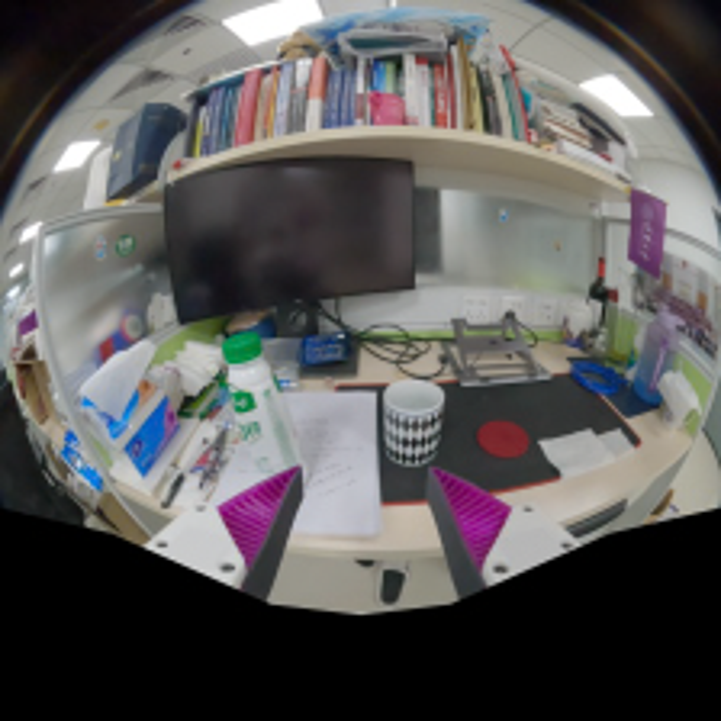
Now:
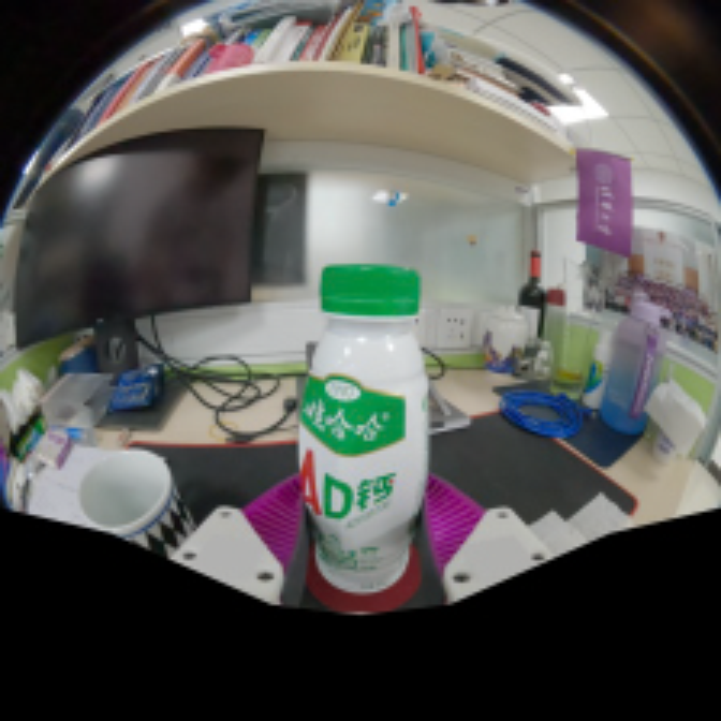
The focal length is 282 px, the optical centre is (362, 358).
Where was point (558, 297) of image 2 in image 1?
[615, 296]
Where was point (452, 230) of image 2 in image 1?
[544, 238]
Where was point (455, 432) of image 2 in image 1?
[541, 382]
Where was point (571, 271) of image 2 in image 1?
[623, 280]
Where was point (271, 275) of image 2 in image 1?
[419, 265]
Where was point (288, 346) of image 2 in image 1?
[432, 318]
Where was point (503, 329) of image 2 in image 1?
[576, 316]
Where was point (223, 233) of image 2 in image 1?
[394, 241]
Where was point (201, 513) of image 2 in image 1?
hidden
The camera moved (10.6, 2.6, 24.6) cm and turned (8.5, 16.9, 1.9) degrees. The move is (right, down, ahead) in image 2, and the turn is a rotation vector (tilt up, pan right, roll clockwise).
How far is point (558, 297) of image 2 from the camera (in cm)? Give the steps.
Same point in image 1: (615, 296)
Lens distortion: too large to triangulate
Depth by eye ~ 47.9 cm
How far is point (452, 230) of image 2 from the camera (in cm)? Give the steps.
Same point in image 1: (544, 238)
Lens distortion: too large to triangulate
Depth by eye ~ 54.7 cm
